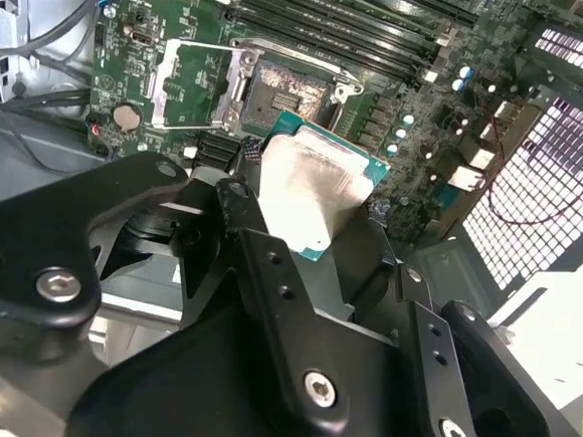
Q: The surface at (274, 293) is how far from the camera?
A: approx. 3.0 in
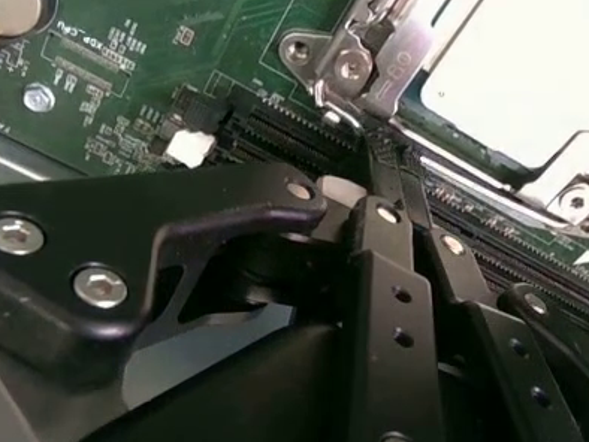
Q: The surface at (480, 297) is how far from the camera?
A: approx. 4.3 in
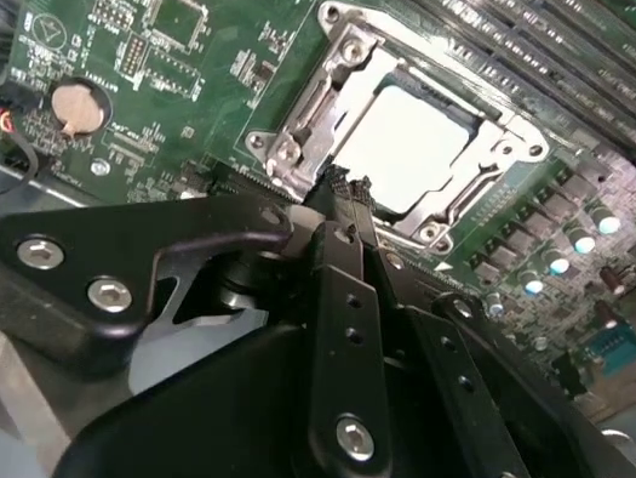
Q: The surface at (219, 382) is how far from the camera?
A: approx. 2.7 in
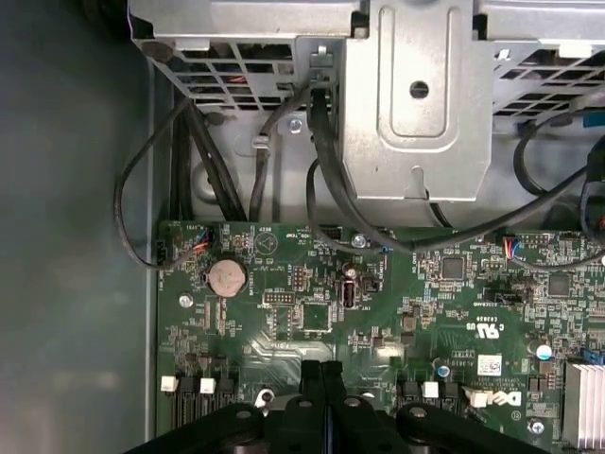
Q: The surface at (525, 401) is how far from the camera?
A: approx. 8.0 in
